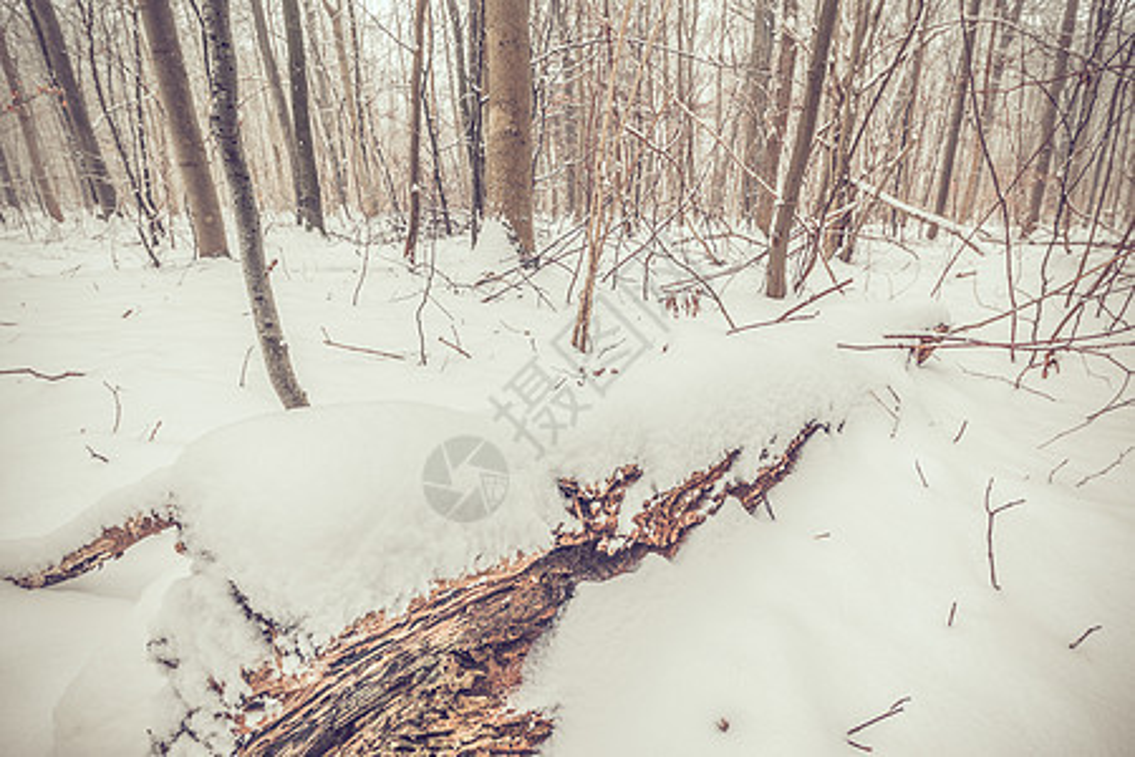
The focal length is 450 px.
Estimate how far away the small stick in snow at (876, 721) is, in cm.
90.0
